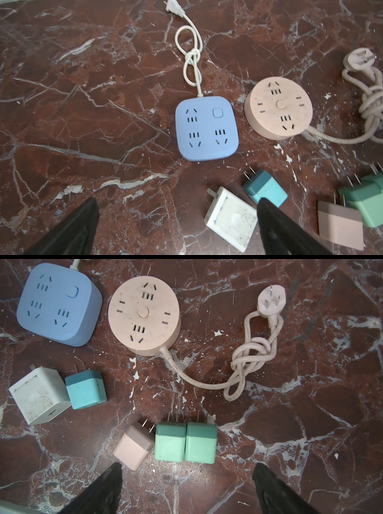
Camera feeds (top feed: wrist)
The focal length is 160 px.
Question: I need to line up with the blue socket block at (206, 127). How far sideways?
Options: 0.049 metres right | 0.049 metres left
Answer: 0.049 metres right

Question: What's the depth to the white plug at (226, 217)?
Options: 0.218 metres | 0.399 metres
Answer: 0.218 metres

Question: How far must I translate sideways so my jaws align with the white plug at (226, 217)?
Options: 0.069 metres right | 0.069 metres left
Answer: 0.069 metres right

